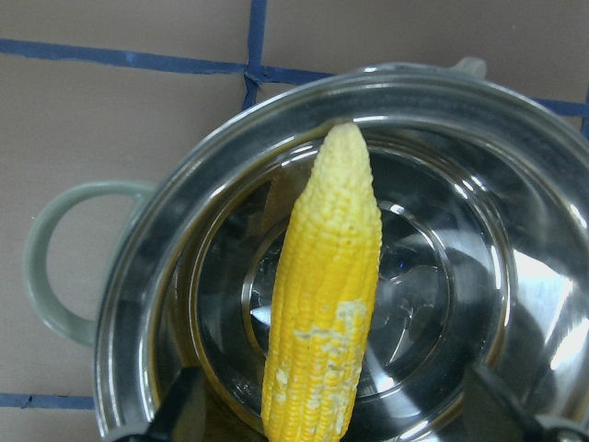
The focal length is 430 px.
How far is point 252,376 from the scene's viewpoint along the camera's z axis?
0.265 metres

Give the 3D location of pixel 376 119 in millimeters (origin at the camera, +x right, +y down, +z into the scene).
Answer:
(32, -42, 172)

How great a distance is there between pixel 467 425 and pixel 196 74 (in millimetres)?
246

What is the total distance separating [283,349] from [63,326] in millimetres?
97

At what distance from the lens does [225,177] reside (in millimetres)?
167

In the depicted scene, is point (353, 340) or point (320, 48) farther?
point (320, 48)

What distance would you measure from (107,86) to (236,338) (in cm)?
18.1

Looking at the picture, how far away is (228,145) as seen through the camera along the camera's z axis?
15.9 centimetres

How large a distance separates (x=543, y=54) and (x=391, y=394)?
253 mm

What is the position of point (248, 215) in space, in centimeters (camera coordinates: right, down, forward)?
(-2.8, -0.4, 24.5)

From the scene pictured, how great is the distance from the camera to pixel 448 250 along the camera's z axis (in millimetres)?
267

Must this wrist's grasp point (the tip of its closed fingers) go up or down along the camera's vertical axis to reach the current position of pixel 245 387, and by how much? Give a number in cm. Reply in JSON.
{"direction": "down", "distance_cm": 4.3}

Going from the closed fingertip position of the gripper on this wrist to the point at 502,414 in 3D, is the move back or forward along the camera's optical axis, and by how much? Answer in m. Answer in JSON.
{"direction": "back", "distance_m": 0.045}

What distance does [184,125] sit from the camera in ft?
0.927

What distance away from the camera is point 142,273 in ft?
0.542

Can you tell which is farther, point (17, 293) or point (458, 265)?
point (17, 293)

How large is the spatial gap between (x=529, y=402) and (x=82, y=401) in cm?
29.0

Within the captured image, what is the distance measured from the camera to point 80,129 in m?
0.278

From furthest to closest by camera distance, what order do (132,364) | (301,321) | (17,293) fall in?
(17,293) → (301,321) → (132,364)

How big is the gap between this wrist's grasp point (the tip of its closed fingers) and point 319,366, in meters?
0.044

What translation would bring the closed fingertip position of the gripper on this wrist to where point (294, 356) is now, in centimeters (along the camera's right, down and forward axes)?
(-1.3, 0.7, 4.4)

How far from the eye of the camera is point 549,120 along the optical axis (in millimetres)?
169

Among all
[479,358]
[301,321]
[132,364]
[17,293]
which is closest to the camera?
[132,364]

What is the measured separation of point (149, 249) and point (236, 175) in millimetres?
44

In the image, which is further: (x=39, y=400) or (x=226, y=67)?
(x=39, y=400)

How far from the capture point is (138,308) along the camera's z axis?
0.550 ft

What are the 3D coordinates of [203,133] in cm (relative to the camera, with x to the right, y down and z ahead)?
(-6.2, -5.9, 28.4)
